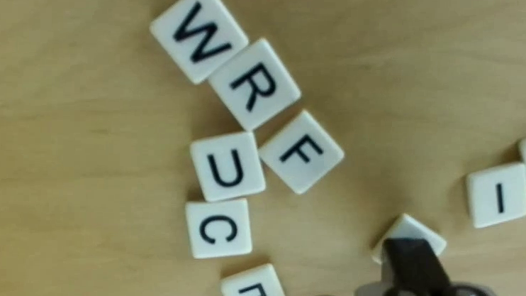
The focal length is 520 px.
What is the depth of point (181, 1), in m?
0.130
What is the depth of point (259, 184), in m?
0.154
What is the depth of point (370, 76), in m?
0.148
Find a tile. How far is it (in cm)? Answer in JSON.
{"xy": [197, 31], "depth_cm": 13.3}
